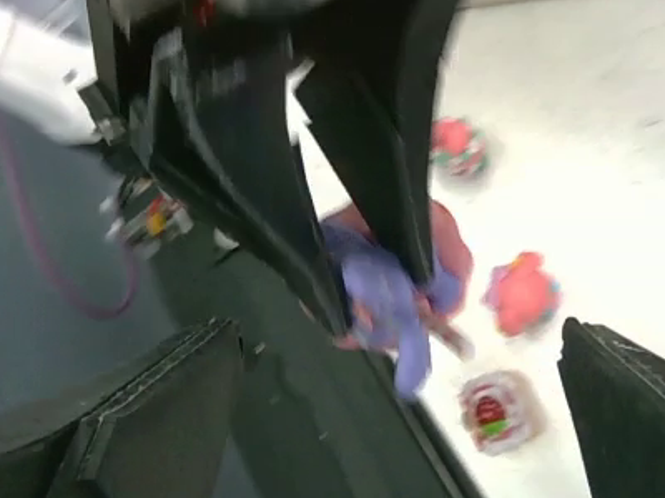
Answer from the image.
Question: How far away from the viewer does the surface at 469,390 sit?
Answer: around 17.6 in

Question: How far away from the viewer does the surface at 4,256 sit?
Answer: around 27.5 in

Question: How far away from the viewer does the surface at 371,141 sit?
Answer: around 6.9 in

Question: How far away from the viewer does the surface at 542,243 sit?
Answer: around 18.9 in

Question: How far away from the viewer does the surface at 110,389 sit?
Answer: around 3.7 in

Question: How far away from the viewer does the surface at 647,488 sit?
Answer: around 3.7 in

